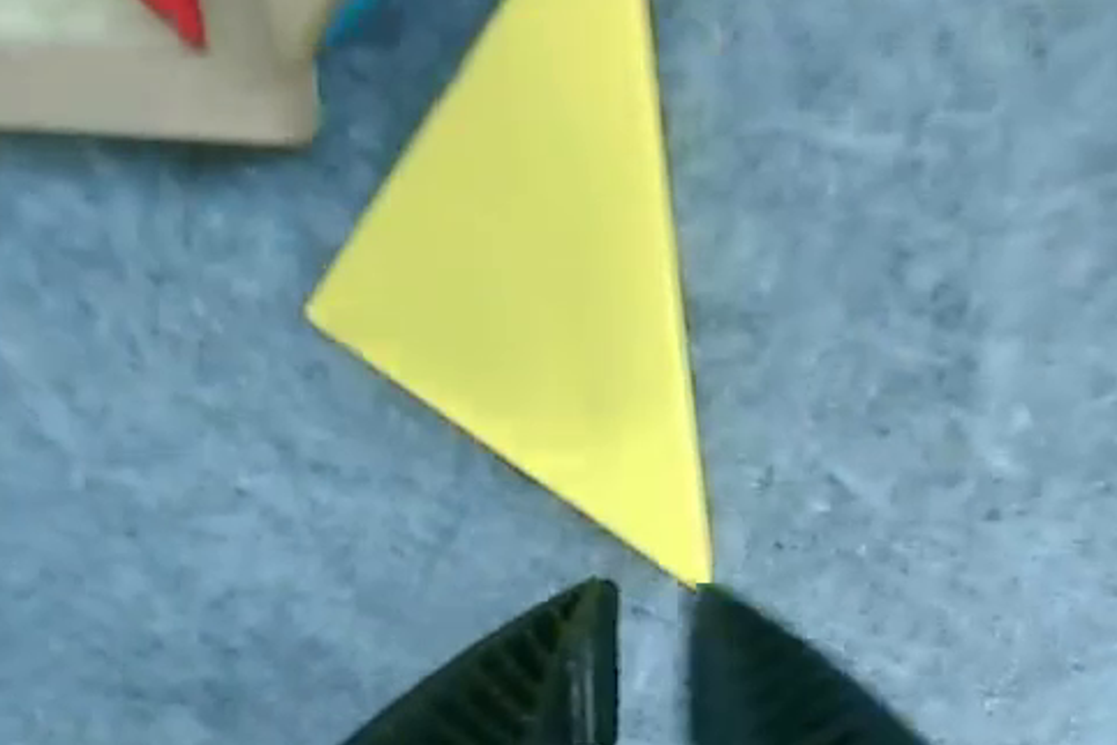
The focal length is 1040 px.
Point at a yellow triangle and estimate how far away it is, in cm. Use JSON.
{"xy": [546, 304], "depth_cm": 13.8}
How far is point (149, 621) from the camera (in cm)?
17.3
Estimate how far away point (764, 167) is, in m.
0.14
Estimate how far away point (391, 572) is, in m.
0.17
